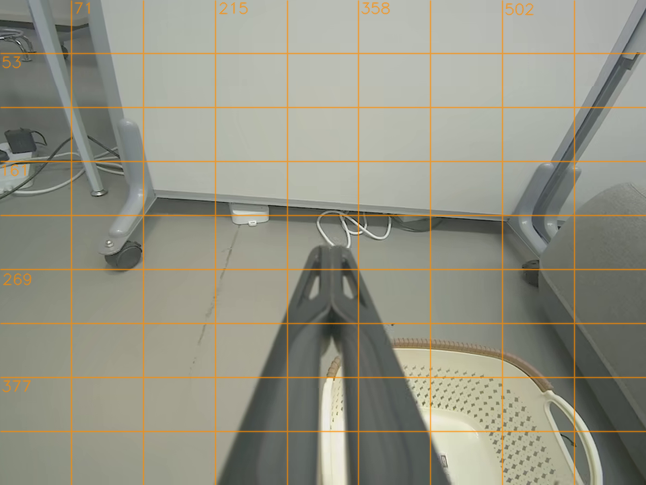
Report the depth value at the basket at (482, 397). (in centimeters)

around 47.9 centimetres

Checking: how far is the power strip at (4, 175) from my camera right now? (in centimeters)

around 86.3 centimetres

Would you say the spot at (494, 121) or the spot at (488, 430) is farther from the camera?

the spot at (494, 121)

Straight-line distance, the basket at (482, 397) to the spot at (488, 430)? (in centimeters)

around 5.2 centimetres

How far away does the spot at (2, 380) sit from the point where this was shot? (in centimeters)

around 50.0 centimetres

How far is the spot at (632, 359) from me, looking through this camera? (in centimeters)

around 43.5 centimetres

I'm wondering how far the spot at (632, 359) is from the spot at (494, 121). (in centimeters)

around 50.9 centimetres

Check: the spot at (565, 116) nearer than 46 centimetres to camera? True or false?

false

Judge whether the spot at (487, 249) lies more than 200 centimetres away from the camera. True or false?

false

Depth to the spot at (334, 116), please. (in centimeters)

around 67.9 centimetres

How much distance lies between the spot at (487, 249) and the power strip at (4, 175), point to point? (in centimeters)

around 129.9 centimetres

